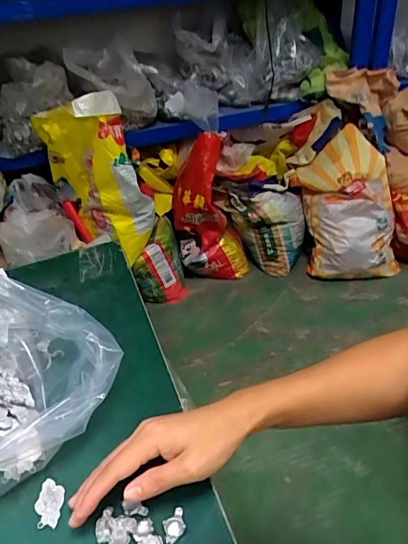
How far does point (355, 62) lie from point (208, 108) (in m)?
0.60

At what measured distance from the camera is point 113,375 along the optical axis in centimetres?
39.3

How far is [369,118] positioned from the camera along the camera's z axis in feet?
5.20

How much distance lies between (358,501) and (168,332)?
0.79 m

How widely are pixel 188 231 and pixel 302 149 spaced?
23.88 inches

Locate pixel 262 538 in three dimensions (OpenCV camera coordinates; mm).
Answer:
(134, 610, 986)

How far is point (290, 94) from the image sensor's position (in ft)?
5.54

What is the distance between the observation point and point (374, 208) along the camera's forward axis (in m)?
1.61

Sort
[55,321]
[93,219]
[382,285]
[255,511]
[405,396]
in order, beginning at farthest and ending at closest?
[382,285]
[93,219]
[255,511]
[55,321]
[405,396]

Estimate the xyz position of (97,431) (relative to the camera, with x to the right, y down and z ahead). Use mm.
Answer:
(-101, 152, 409)

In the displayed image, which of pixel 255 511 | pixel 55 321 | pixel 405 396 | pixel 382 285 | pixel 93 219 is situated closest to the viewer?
pixel 405 396

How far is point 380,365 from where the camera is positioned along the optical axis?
0.40 metres

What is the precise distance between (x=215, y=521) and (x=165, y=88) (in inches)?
63.95

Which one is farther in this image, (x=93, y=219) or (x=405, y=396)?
(x=93, y=219)

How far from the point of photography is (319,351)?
1.43 meters

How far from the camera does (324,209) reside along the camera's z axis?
5.398 feet

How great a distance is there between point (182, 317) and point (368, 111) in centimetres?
103.0

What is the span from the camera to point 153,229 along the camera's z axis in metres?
1.59

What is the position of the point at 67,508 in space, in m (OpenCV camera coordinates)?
(-0.113, 0.196, 0.357)

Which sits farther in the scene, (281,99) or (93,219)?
(281,99)

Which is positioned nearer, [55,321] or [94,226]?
[55,321]

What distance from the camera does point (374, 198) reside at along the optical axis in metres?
1.60

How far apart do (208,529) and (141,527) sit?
5.3 centimetres
